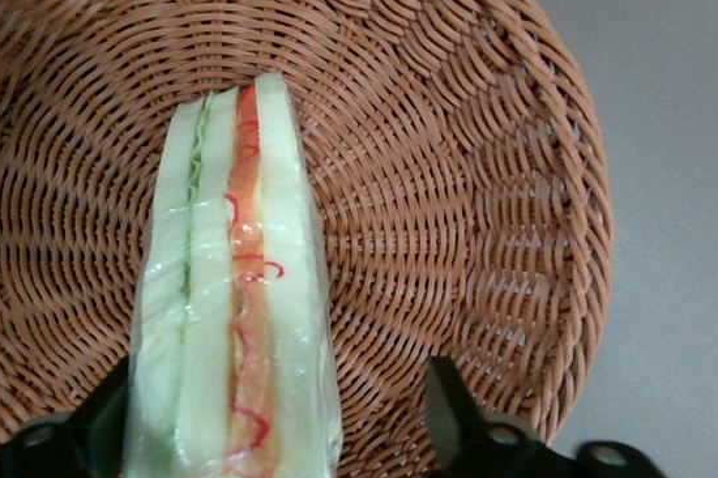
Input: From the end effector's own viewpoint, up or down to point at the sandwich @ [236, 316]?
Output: up
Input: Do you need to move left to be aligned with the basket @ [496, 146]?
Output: nope
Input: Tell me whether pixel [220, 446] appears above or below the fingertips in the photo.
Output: below
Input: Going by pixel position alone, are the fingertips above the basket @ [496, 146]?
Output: nope
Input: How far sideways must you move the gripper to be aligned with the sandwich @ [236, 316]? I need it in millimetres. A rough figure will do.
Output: left: 13mm
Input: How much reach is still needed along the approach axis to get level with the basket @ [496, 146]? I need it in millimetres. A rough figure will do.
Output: 54mm
